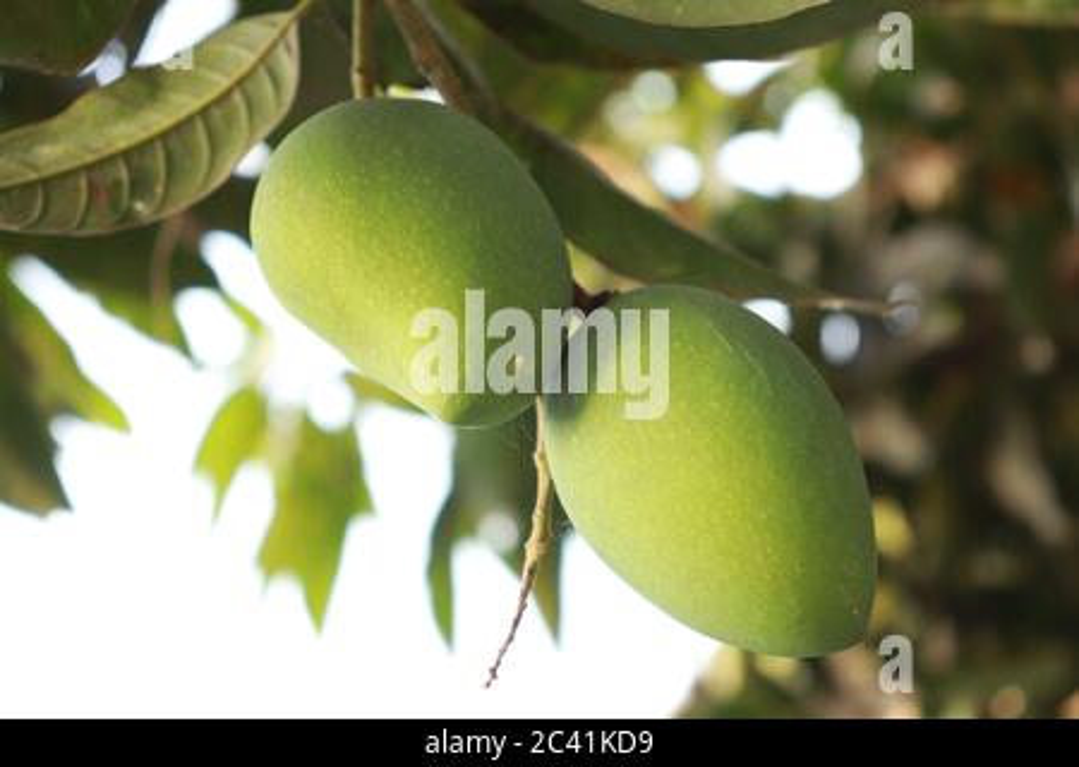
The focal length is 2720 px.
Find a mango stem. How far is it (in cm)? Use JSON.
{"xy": [533, 538], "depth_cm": 68.6}
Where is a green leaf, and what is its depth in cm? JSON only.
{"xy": [646, 233], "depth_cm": 79.2}
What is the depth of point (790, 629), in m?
0.65
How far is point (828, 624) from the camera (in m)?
0.65
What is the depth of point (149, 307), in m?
1.02
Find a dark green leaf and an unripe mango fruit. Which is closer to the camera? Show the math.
Dark green leaf: pixel (487, 497), depth: about 97.3 cm
Unripe mango fruit: pixel (722, 482), depth: about 64.1 cm
Compare the depths: 64.1 < 97.3
Closer to the camera: unripe mango fruit
